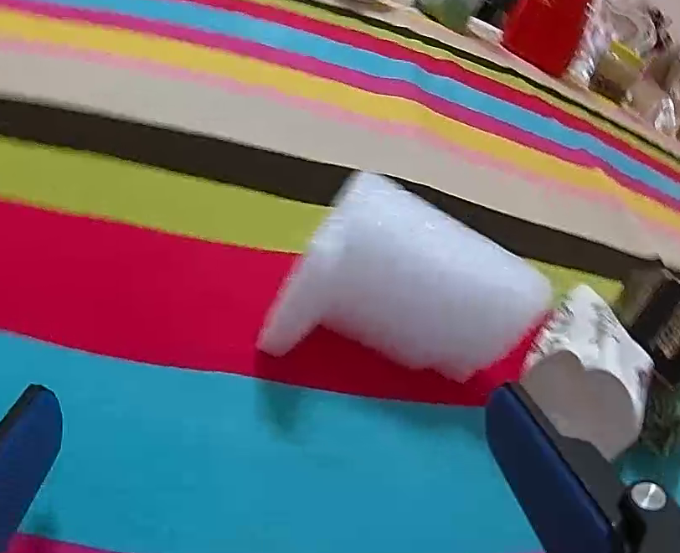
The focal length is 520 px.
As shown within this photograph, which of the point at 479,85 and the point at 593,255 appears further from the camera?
the point at 479,85

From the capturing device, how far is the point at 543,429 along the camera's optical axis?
3.79 inches

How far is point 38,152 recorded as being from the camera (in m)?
0.205

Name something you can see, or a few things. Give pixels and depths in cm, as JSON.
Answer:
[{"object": "cup", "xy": [595, 374], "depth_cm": 16.9}, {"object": "black box", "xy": [671, 323], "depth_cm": 19.1}]

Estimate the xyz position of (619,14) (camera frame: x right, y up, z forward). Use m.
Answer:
(1.965, 1.708, 2.813)

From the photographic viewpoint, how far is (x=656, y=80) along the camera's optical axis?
10.624ft

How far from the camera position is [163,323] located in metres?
0.171

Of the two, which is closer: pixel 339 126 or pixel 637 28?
pixel 339 126

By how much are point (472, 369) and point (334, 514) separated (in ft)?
0.251

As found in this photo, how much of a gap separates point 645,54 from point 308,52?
12.186 ft

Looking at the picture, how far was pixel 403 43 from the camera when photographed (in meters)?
0.540

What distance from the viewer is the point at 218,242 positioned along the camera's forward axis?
209 millimetres

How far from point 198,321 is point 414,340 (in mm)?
76

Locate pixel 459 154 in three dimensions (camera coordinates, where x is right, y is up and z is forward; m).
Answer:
(0.089, 0.088, 0.368)

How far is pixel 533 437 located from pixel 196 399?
103 millimetres

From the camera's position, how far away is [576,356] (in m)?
0.176

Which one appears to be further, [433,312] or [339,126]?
[339,126]

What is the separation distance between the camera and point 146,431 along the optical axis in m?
0.141
